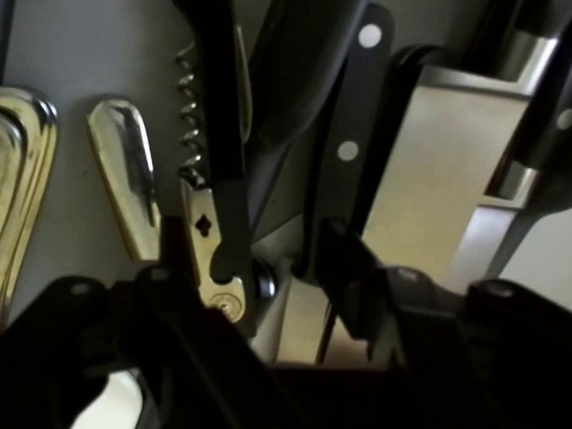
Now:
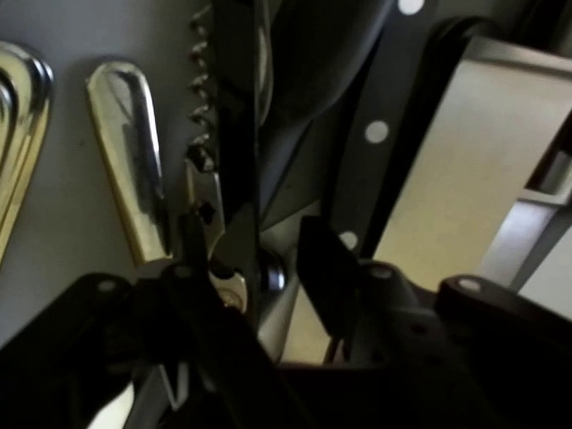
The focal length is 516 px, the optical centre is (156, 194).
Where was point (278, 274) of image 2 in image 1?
[268, 282]
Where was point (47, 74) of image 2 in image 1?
[52, 113]
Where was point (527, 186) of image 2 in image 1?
[486, 193]
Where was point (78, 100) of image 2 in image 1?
[80, 134]
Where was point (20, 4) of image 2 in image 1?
[26, 53]
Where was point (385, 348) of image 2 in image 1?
on the gripper
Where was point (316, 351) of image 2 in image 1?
[308, 352]
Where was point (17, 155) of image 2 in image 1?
[28, 185]
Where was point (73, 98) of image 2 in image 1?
[76, 132]
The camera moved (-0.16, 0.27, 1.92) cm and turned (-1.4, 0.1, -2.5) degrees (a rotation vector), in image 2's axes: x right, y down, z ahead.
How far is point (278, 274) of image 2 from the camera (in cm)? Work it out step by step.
Same point in image 1: (268, 282)
Lens distortion: small
Corrected for the turn = (268, 282) rotated by (1.4, -0.1, 2.5) degrees = (263, 274)
Disparity in x = 263 − 278 = -15 px
Pixels from centre = 263 − 156 = 107 px
Depth = (focal length × move right − pixels from centre × move ahead) ÷ disparity = (516 × (-0.16) − 107 × 1.92) ÷ (-15) = (-82.56 − 205.44) ÷ (-15) = -288 ÷ (-15) = 19.2 cm
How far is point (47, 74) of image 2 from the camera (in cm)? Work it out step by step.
Same point in image 1: (52, 113)
Lens distortion: small
Corrected for the turn = (52, 113) rotated by (1.4, -0.1, 2.5) degrees = (55, 95)
Disparity in y = 95 − 74 = 21 px
Pixels from centre = 95 − 194 = -99 px
Depth = (focal length × move down − pixels from centre × move ahead) ÷ disparity = (516 × 0.27 − (-99) × 1.92) ÷ 21 = (139.32 − (-190.08)) ÷ 21 = 329.4 ÷ 21 = 15.7 cm
